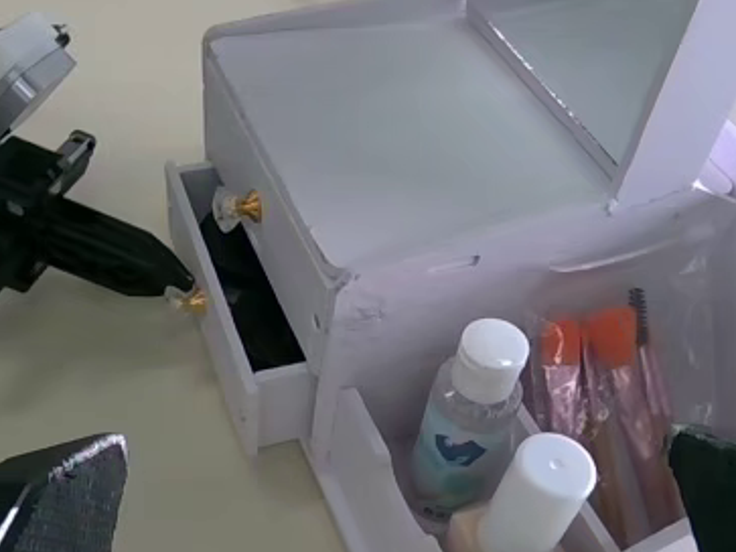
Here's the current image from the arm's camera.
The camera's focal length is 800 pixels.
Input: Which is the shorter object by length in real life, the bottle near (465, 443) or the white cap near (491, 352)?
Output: the white cap
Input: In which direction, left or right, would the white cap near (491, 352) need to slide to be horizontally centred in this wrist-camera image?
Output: left
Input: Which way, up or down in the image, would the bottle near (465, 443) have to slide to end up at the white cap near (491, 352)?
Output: up
